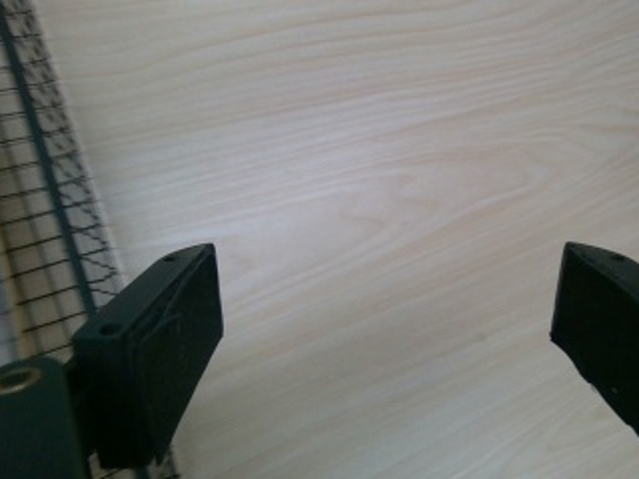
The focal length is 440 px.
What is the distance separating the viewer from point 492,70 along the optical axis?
0.959 ft

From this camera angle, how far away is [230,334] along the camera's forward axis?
9.14 inches

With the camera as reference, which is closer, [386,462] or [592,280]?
[592,280]

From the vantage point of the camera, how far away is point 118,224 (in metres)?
0.229

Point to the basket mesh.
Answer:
(30, 200)

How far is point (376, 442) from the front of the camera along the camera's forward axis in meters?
0.240

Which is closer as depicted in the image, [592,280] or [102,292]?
[592,280]

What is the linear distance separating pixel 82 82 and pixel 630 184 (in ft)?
1.192

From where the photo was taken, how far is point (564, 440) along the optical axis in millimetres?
264

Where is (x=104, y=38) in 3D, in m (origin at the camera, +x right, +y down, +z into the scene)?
(-0.116, -0.109, 0.241)

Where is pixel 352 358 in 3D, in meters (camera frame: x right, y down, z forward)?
(0.019, 0.067, 0.244)

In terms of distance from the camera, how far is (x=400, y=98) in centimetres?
27.4

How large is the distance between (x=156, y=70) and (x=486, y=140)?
0.207 metres

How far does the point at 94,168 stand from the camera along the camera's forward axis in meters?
0.230

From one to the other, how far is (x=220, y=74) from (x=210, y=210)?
8.0cm

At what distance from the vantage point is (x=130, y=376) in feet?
0.214

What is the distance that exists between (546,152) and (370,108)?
13.0cm
